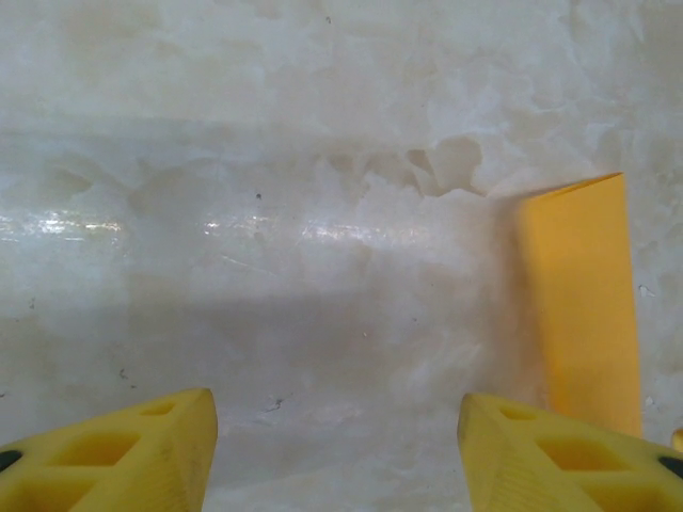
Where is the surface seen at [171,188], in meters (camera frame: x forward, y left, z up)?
(0.147, 0.057, 0.025)

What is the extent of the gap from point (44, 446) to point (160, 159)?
10.3 centimetres

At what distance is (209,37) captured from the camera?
0.482 feet

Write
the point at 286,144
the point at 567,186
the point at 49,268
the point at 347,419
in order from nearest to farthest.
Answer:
the point at 49,268 < the point at 286,144 < the point at 347,419 < the point at 567,186

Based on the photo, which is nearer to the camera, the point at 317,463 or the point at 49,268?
the point at 49,268

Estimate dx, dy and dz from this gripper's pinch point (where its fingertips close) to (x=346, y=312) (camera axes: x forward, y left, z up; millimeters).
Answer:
(84, -4, 12)

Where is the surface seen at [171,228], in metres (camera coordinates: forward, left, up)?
(0.149, 0.058, 0.011)

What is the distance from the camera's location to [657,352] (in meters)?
0.262

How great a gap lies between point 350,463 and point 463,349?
0.075 m

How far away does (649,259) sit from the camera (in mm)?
250

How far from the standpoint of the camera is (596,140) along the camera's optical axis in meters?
0.223

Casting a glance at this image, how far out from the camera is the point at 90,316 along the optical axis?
142 millimetres

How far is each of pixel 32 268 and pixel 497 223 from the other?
19.1cm

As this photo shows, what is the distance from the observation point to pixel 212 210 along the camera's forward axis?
0.504 feet

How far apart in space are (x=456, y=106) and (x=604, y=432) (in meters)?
0.152

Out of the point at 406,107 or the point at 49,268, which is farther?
the point at 406,107

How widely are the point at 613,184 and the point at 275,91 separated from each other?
19.2 cm

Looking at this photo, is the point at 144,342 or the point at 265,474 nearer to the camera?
the point at 144,342

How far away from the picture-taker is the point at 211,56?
14.8 cm

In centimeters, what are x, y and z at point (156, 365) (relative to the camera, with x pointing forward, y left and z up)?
(15.2, 6.5, -3.8)

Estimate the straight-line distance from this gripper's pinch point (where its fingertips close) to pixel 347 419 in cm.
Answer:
9.7

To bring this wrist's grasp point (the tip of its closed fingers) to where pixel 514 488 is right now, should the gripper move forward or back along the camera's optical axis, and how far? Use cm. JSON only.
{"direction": "back", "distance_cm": 2.6}

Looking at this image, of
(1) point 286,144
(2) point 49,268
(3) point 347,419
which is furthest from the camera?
(3) point 347,419

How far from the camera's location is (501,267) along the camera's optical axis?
20.7cm

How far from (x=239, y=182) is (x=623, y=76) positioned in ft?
0.709

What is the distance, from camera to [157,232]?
0.483 ft

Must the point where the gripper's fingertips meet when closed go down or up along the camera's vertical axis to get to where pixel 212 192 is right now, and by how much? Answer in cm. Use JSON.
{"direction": "up", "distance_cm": 5.9}
